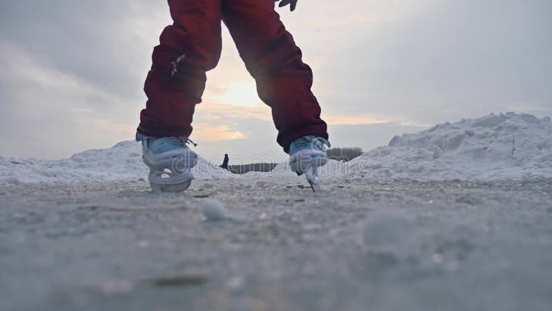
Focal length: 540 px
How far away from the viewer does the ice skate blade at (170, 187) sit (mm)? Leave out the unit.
1688
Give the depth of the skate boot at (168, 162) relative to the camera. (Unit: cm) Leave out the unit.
165.3
